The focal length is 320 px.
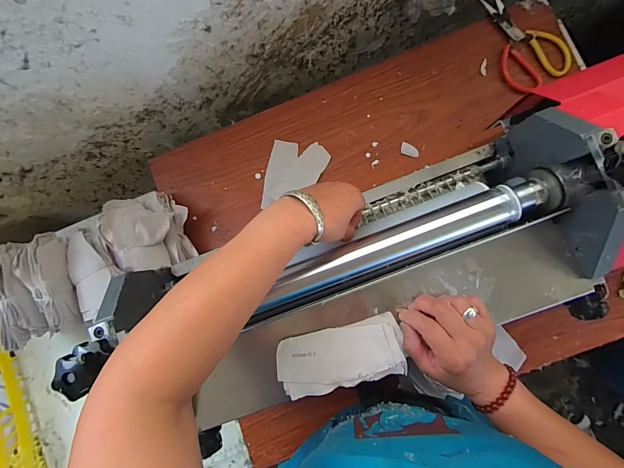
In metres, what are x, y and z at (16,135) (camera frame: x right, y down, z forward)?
(-0.510, -0.172, 0.537)

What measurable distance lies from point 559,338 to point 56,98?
924 mm

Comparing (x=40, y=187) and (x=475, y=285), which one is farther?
(x=40, y=187)

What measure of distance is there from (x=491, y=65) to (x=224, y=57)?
49.3cm

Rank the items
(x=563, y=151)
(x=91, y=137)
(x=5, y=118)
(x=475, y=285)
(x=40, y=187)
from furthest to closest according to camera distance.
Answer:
(x=40, y=187) > (x=91, y=137) > (x=5, y=118) > (x=475, y=285) > (x=563, y=151)

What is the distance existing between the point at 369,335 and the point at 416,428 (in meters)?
0.101

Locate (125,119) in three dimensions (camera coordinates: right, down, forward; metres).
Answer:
(-0.369, -0.229, 0.619)

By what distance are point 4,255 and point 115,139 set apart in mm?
293

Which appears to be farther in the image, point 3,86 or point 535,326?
point 535,326

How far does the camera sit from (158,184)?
0.619m

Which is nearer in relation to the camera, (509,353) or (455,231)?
(455,231)

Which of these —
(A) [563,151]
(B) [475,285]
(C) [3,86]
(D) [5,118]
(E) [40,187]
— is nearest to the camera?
(A) [563,151]

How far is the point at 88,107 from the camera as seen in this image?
55.0cm

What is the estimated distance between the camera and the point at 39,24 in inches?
14.96

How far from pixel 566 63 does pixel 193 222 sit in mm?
744

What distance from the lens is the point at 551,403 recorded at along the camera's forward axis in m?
1.261

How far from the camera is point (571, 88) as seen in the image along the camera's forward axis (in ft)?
1.310

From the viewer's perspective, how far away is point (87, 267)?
0.549 meters

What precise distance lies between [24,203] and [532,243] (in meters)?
1.032

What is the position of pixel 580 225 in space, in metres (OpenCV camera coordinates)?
(0.291, -0.010, 0.350)

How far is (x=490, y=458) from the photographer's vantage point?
26.6 cm

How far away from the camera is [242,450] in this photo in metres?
0.596

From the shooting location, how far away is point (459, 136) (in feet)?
1.901
